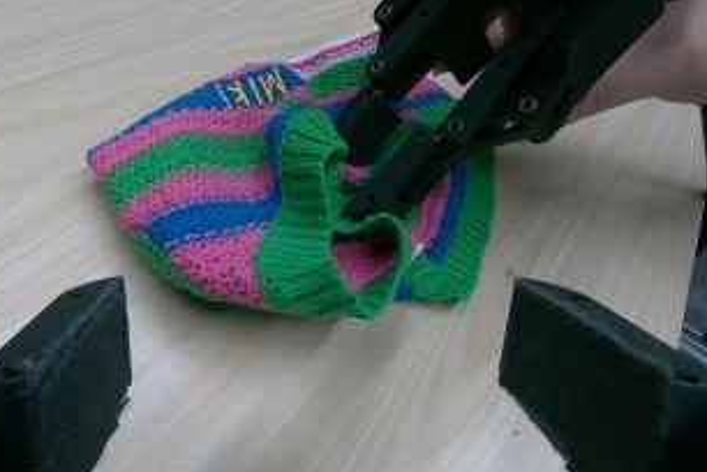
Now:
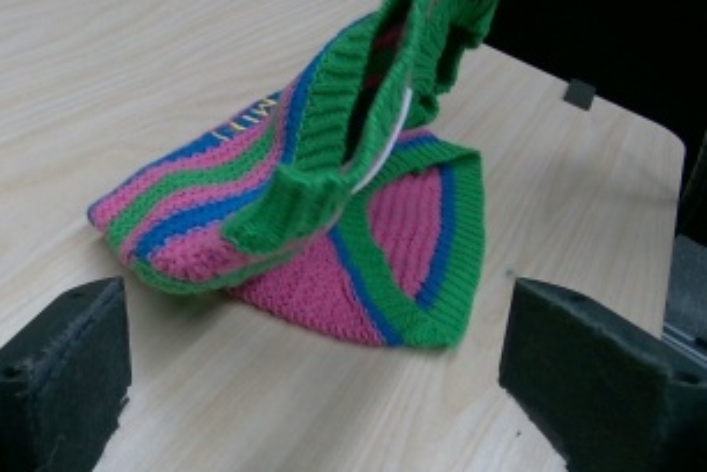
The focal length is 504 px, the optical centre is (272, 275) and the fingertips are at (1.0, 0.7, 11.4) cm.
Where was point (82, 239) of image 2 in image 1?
[80, 178]
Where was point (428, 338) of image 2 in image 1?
[439, 292]
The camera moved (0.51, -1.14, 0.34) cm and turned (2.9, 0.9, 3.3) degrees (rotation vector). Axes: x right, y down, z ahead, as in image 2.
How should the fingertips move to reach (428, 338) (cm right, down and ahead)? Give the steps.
In image 1: (439, 292)
Lens distortion: small
With the camera's turn undone = (439, 292) rotated by (-2.9, -0.9, -3.3) degrees = (432, 308)
Disparity in y = 308 - 338 = -30 px
Pixels from centre = 308 - 275 = 33 px
Depth = (focal length * move down - pixels from centre * move ahead) / disparity = (504 * (-1.14) - 33 * 0.34) / (-30) = (-574.56 - 11.22) / (-30) = -585.78 / (-30) = 19.5 cm
Right of the camera = (x - centre x) * depth / focal length = (428 - 272) * 19.5 / 504 = 6.0 cm
Down from the camera = (y - centre y) * depth / focal length = (338 - 275) * 19.5 / 504 = 2.4 cm
From the fingertips = (right, down, depth) - fingertips = (6.0, 2.4, 19.5) - (1.0, 0.7, 11.4) = (5.0, 1.7, 8.1) cm
Would closing now pinch that exact spot? no
